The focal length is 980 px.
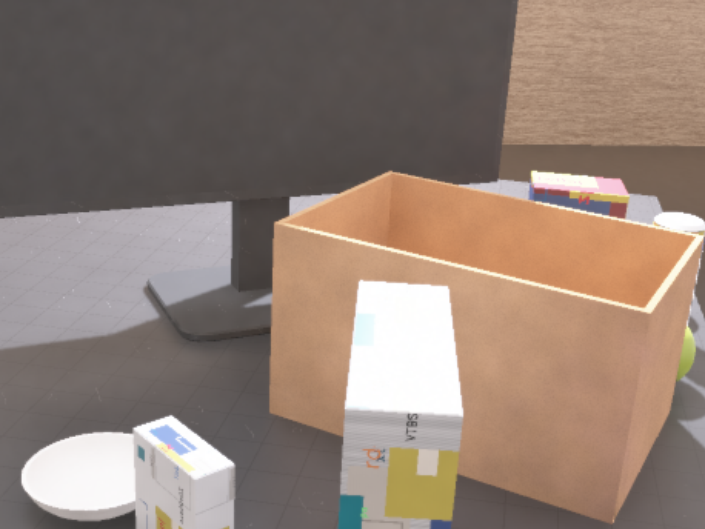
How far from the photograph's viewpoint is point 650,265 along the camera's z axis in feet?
2.737

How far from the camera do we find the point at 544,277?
887 mm

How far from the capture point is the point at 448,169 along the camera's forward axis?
1.100 meters

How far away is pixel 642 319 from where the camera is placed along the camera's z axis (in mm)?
648

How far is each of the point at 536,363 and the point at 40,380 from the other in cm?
44.0

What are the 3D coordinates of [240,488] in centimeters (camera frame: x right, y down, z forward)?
(-8.2, 16.6, 72.9)

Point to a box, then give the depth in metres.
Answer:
(183, 502), 0.606 metres

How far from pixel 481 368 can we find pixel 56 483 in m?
0.317

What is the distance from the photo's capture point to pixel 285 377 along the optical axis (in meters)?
0.816

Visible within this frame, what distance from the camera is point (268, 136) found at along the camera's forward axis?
996 millimetres

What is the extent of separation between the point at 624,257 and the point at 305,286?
0.931 ft

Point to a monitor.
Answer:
(222, 23)

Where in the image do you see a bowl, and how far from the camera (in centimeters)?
(83,477), 72.7 centimeters

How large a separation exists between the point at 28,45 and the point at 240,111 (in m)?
0.202

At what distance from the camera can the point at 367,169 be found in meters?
1.057

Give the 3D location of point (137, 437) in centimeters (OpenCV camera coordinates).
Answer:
(-13.7, 11.1, 63.7)

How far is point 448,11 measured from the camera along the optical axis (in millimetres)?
1031
